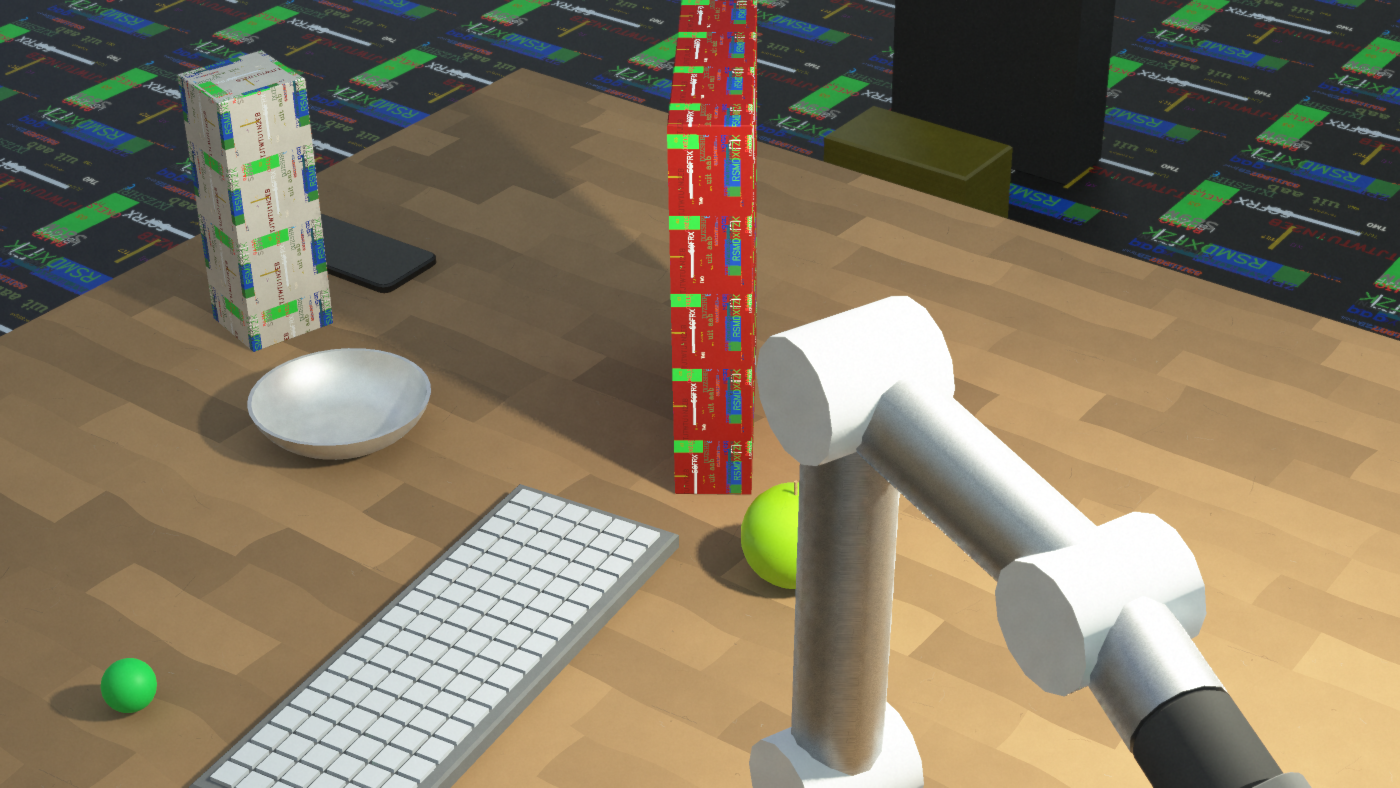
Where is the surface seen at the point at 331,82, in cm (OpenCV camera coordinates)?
(-68.0, -57.5, 412.5)

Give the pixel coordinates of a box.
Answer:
(257, 198)

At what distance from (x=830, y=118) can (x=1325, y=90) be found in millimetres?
904

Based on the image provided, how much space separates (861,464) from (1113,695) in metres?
0.16

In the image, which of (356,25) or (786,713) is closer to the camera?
(786,713)

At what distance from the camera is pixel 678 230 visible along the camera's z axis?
1.48 m

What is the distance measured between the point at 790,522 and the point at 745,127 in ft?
0.85

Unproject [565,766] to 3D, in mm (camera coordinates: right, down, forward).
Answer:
(-81, 225, 1352)

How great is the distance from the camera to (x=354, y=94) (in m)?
4.08

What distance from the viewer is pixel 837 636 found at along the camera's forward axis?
1085mm

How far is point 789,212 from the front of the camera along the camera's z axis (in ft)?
6.42

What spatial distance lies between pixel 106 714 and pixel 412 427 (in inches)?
13.20

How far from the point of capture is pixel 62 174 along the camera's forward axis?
3.82 metres

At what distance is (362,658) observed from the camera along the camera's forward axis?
1.42 metres

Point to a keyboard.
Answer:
[453,652]

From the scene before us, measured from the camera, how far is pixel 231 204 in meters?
1.70

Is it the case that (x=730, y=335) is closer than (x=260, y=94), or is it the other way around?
(x=730, y=335)

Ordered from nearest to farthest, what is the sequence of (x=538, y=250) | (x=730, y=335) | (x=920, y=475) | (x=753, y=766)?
1. (x=920, y=475)
2. (x=753, y=766)
3. (x=730, y=335)
4. (x=538, y=250)

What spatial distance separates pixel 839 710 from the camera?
1.11 m
